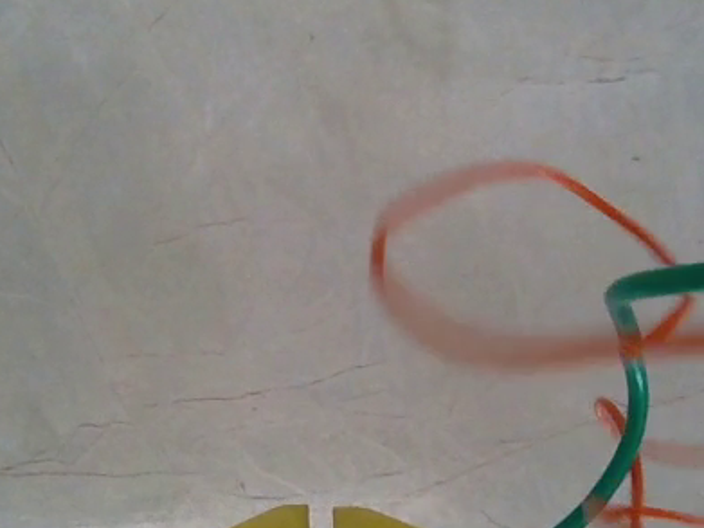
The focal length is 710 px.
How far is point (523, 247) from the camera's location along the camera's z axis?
0.515ft

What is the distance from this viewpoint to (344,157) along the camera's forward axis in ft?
0.45

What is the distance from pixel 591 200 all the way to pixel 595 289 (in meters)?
0.02

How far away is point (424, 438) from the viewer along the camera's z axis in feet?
0.51

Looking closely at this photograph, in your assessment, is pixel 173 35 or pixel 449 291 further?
pixel 449 291

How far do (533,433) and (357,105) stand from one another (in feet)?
0.29

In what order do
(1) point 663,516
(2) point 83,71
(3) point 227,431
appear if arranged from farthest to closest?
(1) point 663,516, (3) point 227,431, (2) point 83,71

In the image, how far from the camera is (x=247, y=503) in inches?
5.63

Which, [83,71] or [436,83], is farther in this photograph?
[436,83]

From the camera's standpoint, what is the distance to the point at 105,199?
12.2 cm

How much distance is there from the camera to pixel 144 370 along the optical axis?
130 millimetres

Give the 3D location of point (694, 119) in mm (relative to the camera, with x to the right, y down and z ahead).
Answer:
(80, -34, 168)

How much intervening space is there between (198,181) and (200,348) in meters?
0.03

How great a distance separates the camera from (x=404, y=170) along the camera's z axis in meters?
0.14

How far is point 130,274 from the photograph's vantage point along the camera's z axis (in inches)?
4.97

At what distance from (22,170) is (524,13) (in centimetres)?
10.2

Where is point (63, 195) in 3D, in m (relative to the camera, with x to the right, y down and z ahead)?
(-0.050, -0.012, 0.120)
